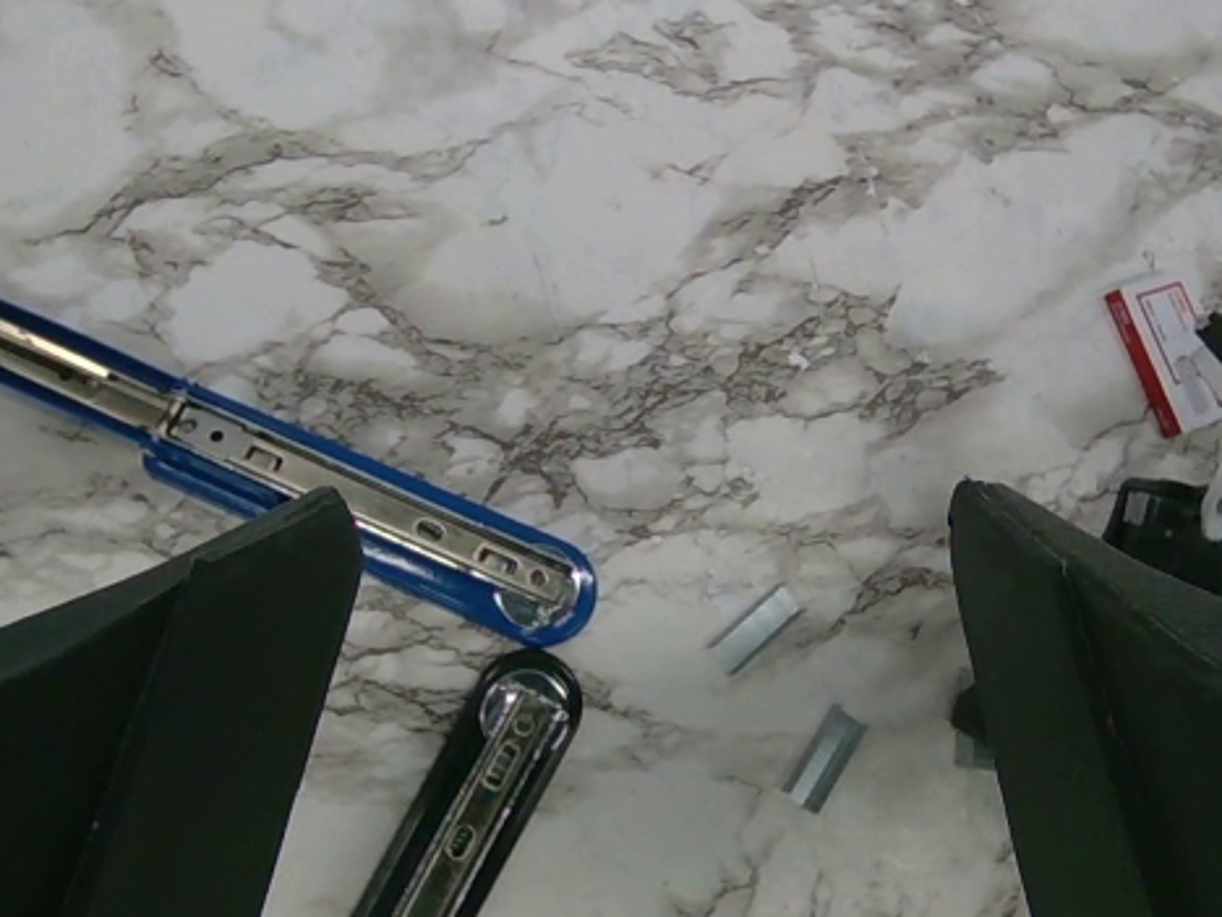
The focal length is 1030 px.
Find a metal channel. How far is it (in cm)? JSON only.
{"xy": [411, 523], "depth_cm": 32.3}
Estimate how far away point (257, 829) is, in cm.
11.5
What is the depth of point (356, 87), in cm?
38.4
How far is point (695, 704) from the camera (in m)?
0.36
